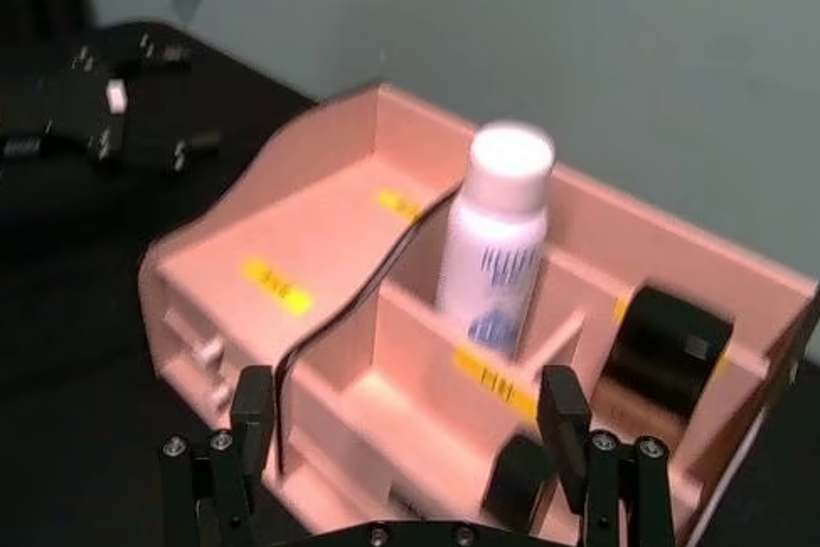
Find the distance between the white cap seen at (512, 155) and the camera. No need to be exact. 27 cm.
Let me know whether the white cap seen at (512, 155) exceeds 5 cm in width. no
